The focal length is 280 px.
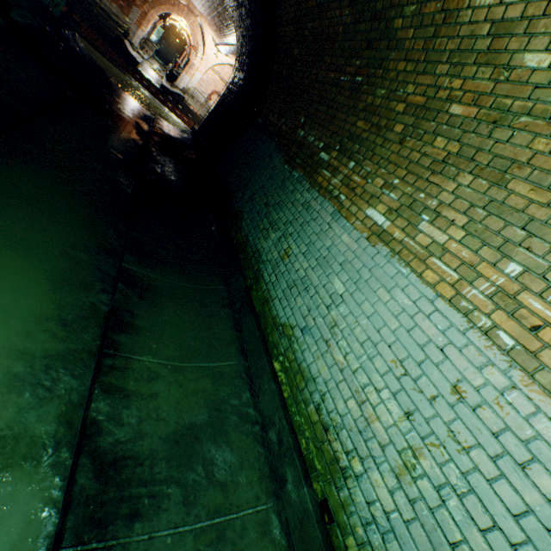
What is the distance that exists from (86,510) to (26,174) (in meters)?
3.65

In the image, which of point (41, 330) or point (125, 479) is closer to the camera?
point (125, 479)

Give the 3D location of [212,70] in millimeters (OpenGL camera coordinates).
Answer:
(-5021, 16292, -21859)

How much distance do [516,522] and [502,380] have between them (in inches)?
26.8

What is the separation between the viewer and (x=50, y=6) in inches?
316

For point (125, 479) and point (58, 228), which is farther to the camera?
point (58, 228)

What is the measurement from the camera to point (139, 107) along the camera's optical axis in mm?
9977

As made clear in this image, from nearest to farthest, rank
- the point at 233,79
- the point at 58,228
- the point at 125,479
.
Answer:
1. the point at 125,479
2. the point at 58,228
3. the point at 233,79

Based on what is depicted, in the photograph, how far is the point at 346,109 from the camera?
3885 mm

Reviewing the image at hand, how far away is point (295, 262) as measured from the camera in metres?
3.43

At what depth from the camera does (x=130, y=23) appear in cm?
1897

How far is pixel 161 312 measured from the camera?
309 cm

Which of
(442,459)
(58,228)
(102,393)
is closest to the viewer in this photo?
(442,459)

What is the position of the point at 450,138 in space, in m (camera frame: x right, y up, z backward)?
(1.56, 1.22, -2.46)

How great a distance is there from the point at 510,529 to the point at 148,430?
2.26m

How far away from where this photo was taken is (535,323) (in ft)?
5.36

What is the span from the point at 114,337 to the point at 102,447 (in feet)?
3.04

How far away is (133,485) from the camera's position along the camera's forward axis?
5.89 ft

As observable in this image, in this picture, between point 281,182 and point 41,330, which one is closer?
point 41,330

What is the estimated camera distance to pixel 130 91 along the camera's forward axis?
64.7 feet

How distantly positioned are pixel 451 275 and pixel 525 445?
110 centimetres

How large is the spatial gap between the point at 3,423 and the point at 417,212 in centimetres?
338

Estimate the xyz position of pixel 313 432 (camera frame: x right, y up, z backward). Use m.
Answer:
(0.32, -1.32, -2.31)
